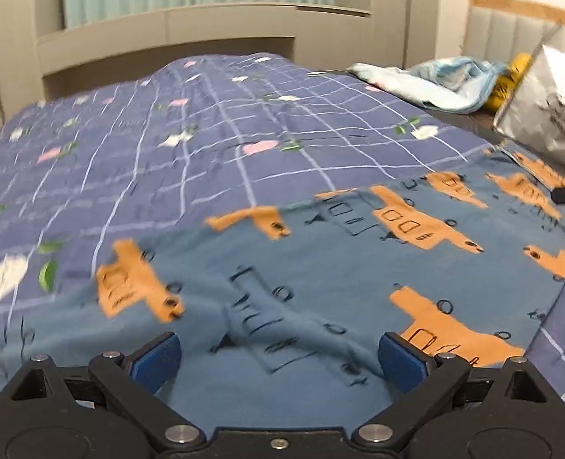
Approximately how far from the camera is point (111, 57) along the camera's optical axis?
1.470m

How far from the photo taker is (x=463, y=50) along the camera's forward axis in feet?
4.608

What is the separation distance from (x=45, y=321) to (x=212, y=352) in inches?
4.47

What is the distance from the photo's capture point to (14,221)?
10.57 inches

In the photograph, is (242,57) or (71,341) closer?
(71,341)

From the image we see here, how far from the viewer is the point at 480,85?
0.833 meters

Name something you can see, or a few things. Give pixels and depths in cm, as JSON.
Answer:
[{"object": "blue pants", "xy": [320, 264], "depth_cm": 20.2}, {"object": "purple checked quilt", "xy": [170, 140], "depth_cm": 43.4}]

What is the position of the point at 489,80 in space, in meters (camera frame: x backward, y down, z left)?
(-0.806, -0.480, -0.640)

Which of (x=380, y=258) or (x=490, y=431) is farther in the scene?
(x=380, y=258)

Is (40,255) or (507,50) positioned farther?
(507,50)

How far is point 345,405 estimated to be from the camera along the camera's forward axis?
0.398 ft

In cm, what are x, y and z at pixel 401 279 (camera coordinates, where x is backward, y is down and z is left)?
(-19.1, 2.9, -7.3)

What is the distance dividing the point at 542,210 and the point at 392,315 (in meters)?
0.243

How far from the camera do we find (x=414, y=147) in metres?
0.396

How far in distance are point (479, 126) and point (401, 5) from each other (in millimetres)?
1520

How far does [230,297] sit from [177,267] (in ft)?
0.151

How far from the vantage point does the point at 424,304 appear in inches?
6.83

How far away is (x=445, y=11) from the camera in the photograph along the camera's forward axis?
169.0cm
